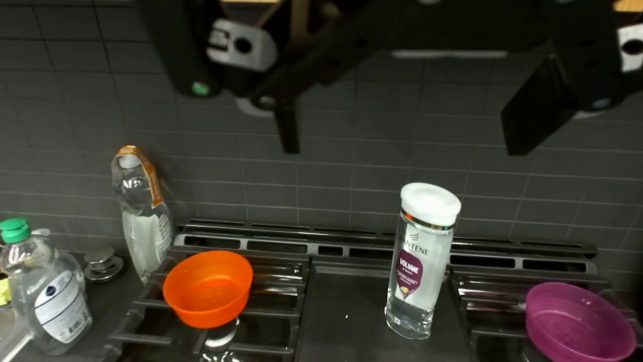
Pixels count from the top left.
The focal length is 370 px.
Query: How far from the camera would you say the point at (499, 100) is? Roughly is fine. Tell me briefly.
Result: Relative to the camera, the point at (499, 100) sits at a depth of 54cm.
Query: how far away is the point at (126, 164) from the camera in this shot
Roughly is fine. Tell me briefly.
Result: From the viewpoint of this photo, the point at (126, 164) is 58cm away.
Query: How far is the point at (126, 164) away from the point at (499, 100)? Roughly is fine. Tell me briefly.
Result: The distance of the point at (126, 164) from the point at (499, 100) is about 58cm.
